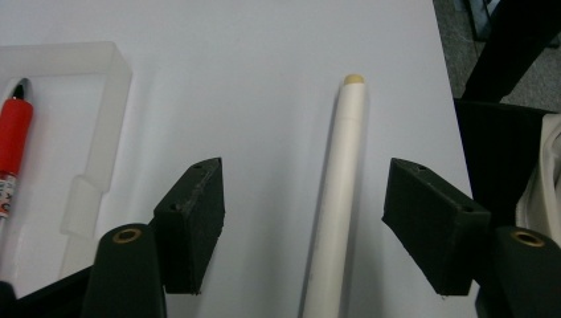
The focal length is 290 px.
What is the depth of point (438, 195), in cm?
7.1
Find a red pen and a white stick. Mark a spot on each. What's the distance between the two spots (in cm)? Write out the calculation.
Red pen: pixel (16, 114), depth: about 13.6 cm
White stick: pixel (332, 235), depth: about 11.2 cm
Offset in the image plane: about 15.5 cm
Depth offset = 13.6 - 11.2 = 2.4 cm
Distance = sqrt(offset in the image plane^2 + depth offset^2) = sqrt(15.5^2 + 2.4^2) = 15.7 cm
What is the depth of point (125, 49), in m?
0.168
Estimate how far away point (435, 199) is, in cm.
7.2
